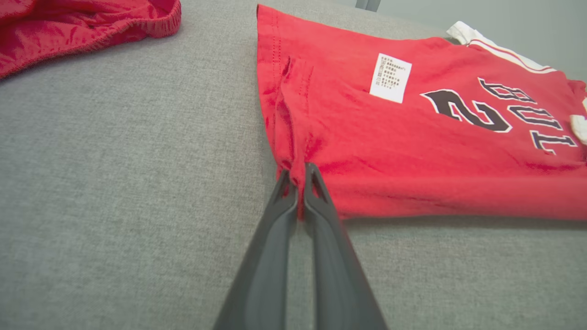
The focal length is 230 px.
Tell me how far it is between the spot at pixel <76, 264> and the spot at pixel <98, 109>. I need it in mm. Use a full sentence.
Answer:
The distance from the spot at pixel <76, 264> to the spot at pixel <98, 109> is 98 millimeters.
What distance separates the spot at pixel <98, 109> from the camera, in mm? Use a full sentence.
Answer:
Judging by eye, the spot at pixel <98, 109> is 144 millimeters from the camera.
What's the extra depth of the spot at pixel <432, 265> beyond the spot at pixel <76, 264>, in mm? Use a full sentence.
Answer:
With the spot at pixel <76, 264> set to zero depth, the spot at pixel <432, 265> sits at 25 millimeters.
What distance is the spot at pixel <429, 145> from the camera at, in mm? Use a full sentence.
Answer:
Seen from the camera, the spot at pixel <429, 145> lies at a depth of 166 millimeters.
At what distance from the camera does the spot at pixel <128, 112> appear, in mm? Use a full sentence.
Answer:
Relative to the camera, the spot at pixel <128, 112> sits at a depth of 146 millimeters.
